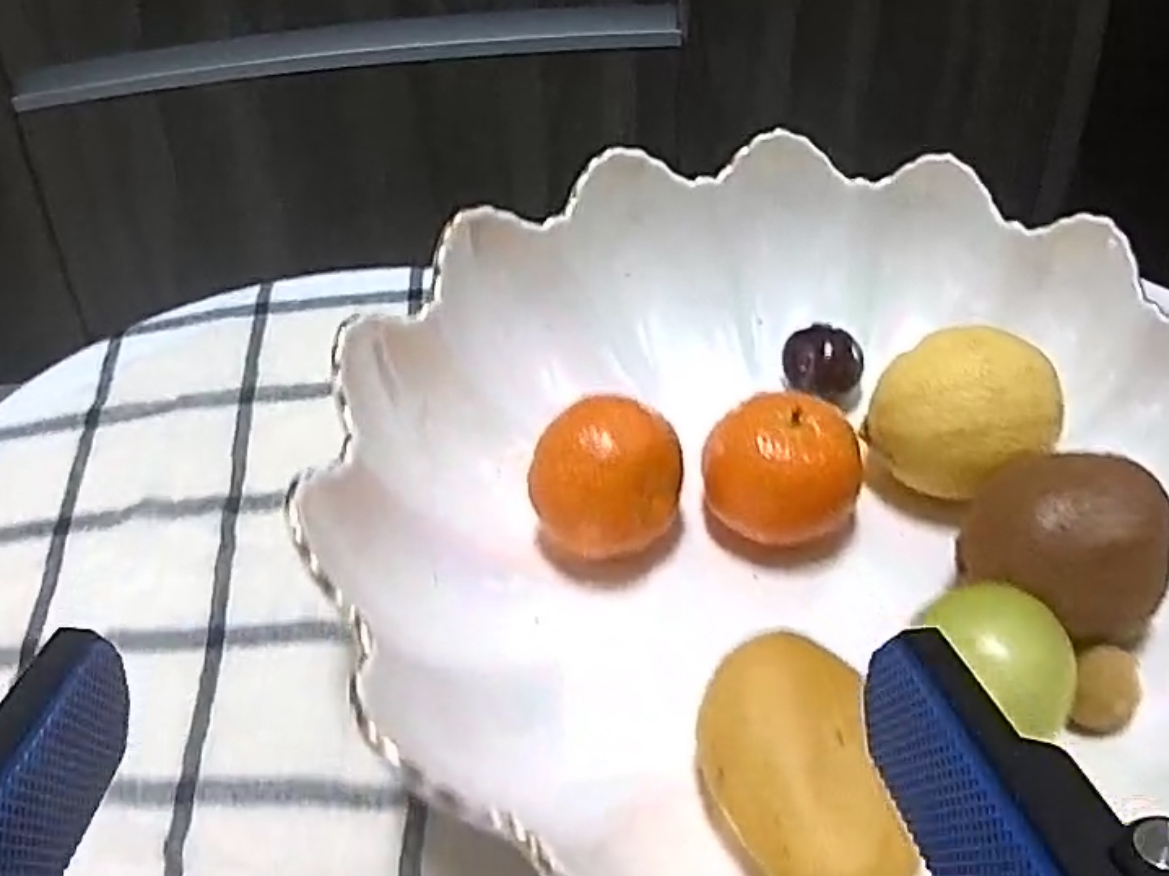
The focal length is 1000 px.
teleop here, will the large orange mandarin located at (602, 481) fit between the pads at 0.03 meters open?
no
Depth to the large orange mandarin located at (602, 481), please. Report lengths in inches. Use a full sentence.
Relative to the camera, the large orange mandarin located at (602, 481) sits at a depth of 10.6 inches.
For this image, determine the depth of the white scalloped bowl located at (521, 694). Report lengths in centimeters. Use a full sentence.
The z-distance from the camera to the white scalloped bowl located at (521, 694) is 25.0 centimeters.
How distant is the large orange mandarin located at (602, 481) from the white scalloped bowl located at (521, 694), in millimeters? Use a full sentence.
Measured point to point, the white scalloped bowl located at (521, 694) and the large orange mandarin located at (602, 481) are 61 millimeters apart.
